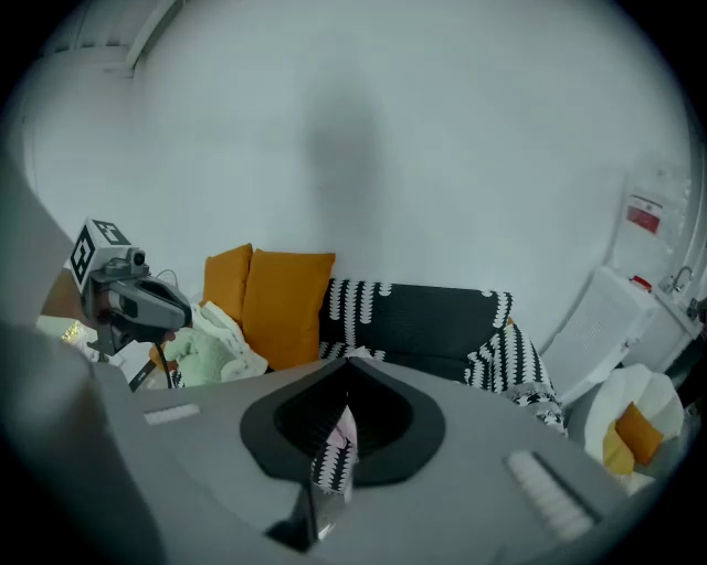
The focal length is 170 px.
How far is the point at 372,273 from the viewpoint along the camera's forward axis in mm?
753

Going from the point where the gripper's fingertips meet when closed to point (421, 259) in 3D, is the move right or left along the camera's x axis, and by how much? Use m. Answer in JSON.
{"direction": "right", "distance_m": 0.295}

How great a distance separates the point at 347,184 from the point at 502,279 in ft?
2.48

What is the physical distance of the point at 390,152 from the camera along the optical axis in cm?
48.3

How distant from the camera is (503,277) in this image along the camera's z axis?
1.879 ft

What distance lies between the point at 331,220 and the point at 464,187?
51.8 centimetres

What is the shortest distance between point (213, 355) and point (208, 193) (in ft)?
2.83

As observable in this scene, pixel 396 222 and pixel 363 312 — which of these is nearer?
pixel 396 222

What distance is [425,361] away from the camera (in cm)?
76.4

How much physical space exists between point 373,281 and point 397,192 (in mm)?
396

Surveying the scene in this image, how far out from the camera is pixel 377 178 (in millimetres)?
544

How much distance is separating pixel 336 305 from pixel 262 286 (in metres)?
0.37

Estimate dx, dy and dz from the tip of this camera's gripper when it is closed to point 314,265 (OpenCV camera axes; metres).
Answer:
(-0.143, -0.115, 0.549)

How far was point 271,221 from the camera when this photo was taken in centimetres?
73.5

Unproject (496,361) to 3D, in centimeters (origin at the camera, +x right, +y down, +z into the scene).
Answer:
(64.1, 35.8, 56.2)

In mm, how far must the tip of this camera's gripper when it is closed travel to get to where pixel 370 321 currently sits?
735

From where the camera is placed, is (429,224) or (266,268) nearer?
(429,224)

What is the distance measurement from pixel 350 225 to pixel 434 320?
565mm

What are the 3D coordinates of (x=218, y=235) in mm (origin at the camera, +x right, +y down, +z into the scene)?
(-838, -284, 868)

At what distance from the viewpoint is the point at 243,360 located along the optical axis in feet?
1.93

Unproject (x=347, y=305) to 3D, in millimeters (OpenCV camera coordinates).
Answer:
(-22, 121, 824)

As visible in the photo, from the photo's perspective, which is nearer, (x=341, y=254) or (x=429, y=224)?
(x=429, y=224)

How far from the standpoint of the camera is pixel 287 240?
76.6 cm

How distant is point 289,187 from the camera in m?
0.63

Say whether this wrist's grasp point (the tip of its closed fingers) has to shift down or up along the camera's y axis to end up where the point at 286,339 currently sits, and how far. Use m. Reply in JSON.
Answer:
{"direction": "down", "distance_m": 0.193}
